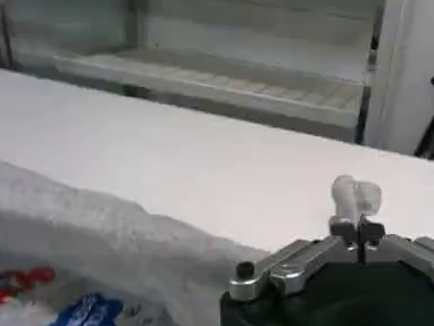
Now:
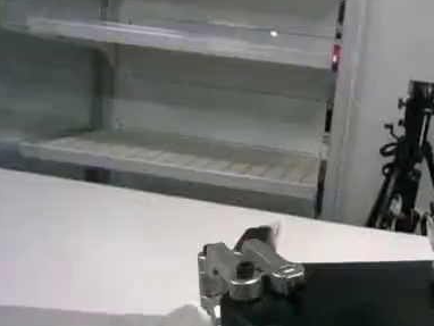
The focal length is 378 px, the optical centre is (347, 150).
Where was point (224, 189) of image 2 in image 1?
[262, 116]
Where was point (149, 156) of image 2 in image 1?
[182, 75]
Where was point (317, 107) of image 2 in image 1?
[363, 28]
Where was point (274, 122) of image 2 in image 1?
[315, 44]
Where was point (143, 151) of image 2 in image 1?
[177, 70]
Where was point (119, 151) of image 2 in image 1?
[152, 69]
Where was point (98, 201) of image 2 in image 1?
[112, 111]
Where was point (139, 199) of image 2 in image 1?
[157, 112]
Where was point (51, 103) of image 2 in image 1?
[84, 17]
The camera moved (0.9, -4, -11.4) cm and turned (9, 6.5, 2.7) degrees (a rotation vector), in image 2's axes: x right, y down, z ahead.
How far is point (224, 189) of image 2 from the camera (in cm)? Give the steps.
In image 1: (262, 116)
Lens distortion: small
Without the rotation = (262, 116) rotated by (-9, -6.5, -2.7) degrees = (215, 181)
Shift in x = 215 - 224 = -9 px, too small to triangulate
Estimated depth ~ 142.9 cm
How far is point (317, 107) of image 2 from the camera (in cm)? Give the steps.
In image 1: (363, 28)
Lens distortion: small
Without the rotation = (363, 28) rotated by (-9, -6.5, -2.7) degrees = (316, 91)
Shift in y = 91 - 107 = -16 px
Pixels from centre = 91 - 150 = -59 px
Depth = (focal length * move down - pixels from centre * move ahead) / shift = (378 * (-4) - (-59) * (-11.4)) / (-16) = (-1512 - 672.6) / (-16) = -2184.6 / (-16) = 136.5 cm
